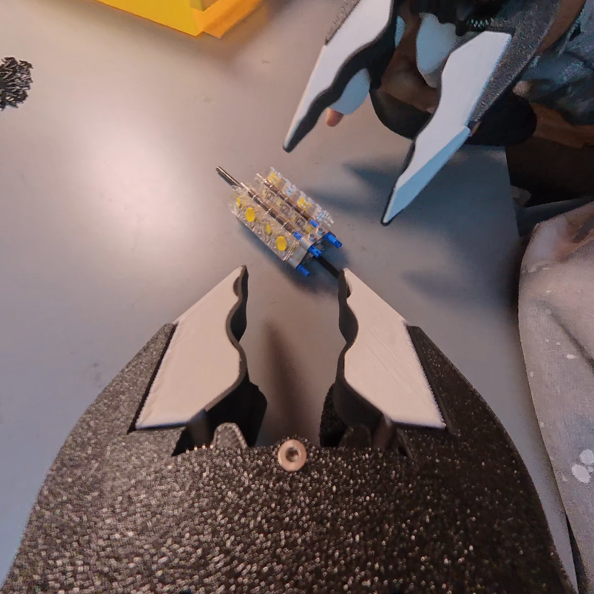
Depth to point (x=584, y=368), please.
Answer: That's 13.4 cm.
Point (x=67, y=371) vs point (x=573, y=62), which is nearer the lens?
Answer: Going with point (x=67, y=371).
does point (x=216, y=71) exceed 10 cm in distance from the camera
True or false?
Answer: True.
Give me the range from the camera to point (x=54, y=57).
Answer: Somewhere near 24.6 cm.
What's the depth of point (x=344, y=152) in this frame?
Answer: 24.3 cm, roughly.
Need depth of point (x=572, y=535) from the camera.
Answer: 13.8 cm.
